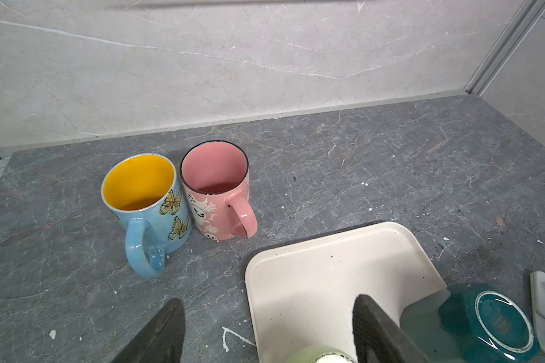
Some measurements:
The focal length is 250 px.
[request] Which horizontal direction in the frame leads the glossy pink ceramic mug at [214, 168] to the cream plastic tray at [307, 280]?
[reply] right
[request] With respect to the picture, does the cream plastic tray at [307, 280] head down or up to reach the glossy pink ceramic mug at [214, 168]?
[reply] up
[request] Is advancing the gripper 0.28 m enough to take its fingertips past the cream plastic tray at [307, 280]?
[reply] yes
